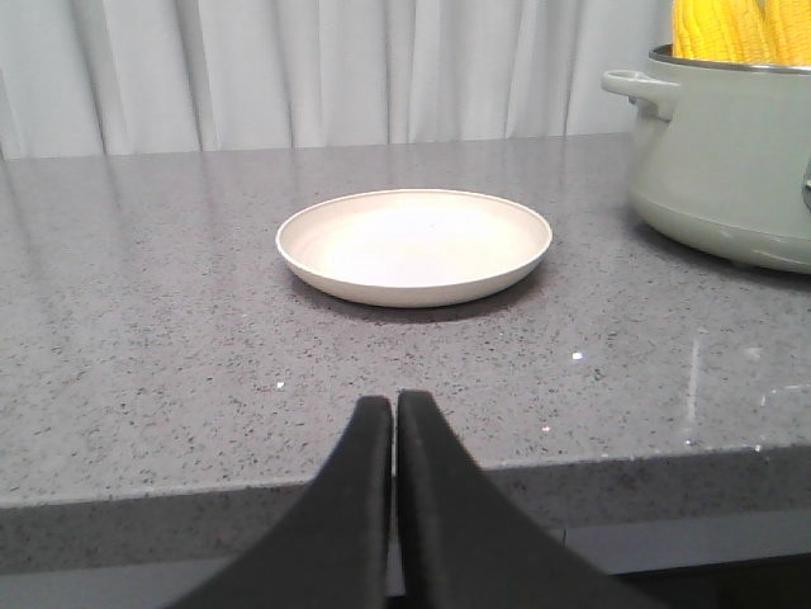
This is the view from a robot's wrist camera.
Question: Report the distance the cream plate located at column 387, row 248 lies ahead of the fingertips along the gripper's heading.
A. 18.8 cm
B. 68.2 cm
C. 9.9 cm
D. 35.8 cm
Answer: D. 35.8 cm

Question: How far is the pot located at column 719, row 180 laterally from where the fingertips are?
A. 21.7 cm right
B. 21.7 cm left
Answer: A. 21.7 cm right

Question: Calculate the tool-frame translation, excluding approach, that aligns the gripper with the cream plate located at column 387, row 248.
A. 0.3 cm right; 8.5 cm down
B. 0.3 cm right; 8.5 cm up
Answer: A. 0.3 cm right; 8.5 cm down

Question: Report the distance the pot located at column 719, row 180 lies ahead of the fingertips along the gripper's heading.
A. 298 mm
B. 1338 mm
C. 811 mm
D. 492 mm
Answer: A. 298 mm

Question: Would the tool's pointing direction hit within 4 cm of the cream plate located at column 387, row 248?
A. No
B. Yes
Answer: A. No

